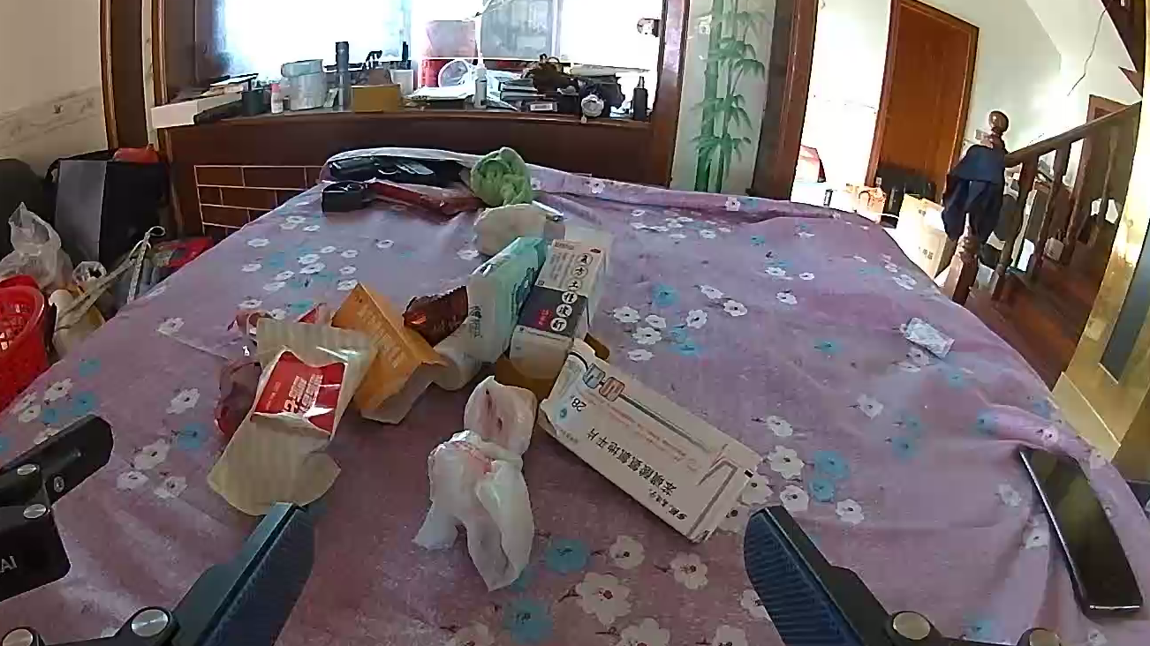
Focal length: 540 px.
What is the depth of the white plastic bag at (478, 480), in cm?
22.5
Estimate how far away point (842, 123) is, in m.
3.731
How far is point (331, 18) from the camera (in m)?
1.075
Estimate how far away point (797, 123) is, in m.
0.890
